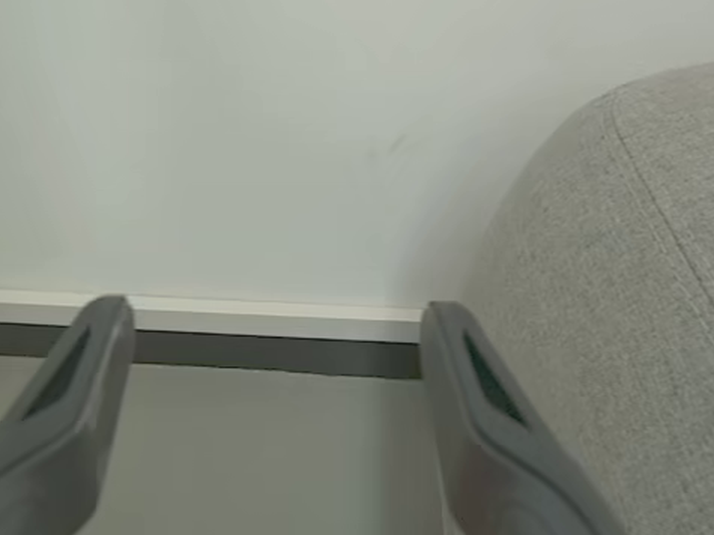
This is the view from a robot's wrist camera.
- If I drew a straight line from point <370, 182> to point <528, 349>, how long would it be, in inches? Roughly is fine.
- Approximately 10 in
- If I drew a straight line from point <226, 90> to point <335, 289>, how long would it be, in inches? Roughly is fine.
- Approximately 7 in
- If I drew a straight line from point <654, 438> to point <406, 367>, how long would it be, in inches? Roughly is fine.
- Approximately 16 in
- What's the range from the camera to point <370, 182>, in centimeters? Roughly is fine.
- Approximately 51 cm
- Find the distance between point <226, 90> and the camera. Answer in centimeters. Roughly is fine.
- Approximately 46 cm
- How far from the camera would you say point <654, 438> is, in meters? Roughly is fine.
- Approximately 0.20 m
